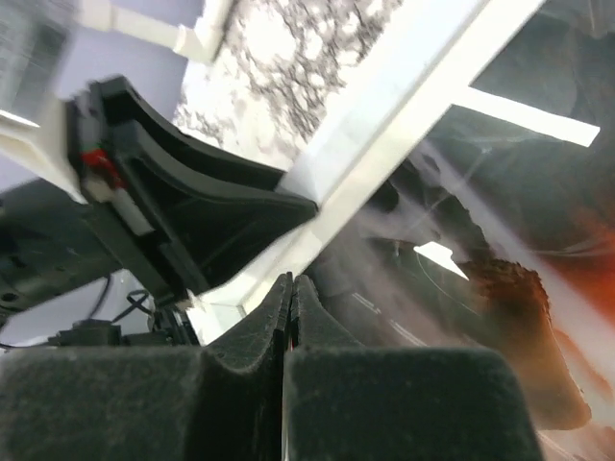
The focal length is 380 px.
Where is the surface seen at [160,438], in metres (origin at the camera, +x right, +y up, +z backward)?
(-0.012, -0.017, -0.030)

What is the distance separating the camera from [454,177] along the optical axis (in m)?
0.21

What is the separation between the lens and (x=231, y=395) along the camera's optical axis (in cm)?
4.7

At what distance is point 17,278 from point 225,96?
1.132 feet

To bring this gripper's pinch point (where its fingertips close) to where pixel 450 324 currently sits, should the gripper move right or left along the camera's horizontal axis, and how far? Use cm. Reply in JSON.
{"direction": "right", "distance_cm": 8.4}

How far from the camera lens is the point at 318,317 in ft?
0.32

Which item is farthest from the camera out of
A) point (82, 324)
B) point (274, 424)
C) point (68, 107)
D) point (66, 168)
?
point (82, 324)

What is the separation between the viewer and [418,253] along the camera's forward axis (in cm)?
22.4

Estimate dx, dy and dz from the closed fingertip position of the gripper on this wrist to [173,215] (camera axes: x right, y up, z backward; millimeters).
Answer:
(-57, 28, -24)

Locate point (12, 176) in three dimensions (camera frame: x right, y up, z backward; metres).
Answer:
(-0.445, 0.085, -0.554)

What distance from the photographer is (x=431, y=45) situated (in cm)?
17.9

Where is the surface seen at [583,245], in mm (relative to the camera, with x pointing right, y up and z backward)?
(120, -5, -163)

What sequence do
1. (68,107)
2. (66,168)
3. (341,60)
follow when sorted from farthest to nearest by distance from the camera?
1. (341,60)
2. (68,107)
3. (66,168)

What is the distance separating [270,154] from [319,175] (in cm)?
15.8

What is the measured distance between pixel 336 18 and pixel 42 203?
259 millimetres

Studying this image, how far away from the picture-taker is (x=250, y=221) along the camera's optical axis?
0.21 metres

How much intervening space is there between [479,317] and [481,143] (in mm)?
92

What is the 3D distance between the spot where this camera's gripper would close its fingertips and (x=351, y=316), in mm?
127

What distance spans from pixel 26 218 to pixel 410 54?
190 millimetres

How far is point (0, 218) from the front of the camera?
15.6 cm

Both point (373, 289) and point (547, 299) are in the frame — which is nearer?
point (547, 299)

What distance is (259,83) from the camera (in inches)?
15.48

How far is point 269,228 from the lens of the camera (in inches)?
8.60

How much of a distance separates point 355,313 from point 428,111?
0.14m

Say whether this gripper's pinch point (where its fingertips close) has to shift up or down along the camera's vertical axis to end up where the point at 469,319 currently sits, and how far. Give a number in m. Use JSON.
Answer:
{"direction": "down", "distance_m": 0.027}

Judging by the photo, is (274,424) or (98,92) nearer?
(274,424)

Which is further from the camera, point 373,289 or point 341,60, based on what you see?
point 341,60
